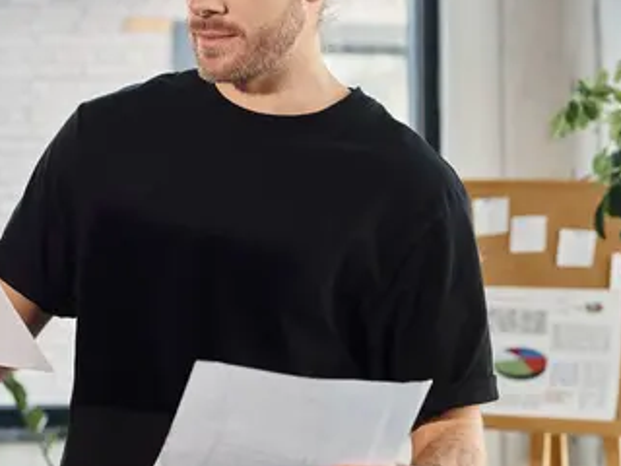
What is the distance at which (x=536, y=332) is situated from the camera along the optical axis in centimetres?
808

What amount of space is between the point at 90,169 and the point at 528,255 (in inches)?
186

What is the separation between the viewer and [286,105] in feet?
11.5

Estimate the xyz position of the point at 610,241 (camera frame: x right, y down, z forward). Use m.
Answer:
(0.70, 0.02, 8.04)

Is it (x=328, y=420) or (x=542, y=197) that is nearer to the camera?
(x=328, y=420)

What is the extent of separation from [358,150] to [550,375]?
4603 millimetres

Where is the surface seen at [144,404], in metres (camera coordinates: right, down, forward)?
(-0.16, 0.16, 3.30)

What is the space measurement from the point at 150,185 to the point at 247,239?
13cm

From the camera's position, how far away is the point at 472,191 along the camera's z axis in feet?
26.9

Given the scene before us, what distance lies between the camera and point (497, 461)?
9122 millimetres

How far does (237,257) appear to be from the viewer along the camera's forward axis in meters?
3.31

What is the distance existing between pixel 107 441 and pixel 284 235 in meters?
0.26

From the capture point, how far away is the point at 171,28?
932 centimetres

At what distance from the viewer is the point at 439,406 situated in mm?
3486

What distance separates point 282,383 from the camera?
9.38 ft

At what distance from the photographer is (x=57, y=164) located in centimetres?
349

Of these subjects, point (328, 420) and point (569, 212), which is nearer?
point (328, 420)

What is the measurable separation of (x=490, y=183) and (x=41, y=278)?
4718mm

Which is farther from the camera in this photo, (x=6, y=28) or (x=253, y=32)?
(x=6, y=28)

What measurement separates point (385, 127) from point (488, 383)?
0.93ft

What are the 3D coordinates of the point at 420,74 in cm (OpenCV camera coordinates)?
(30, -44, 959)
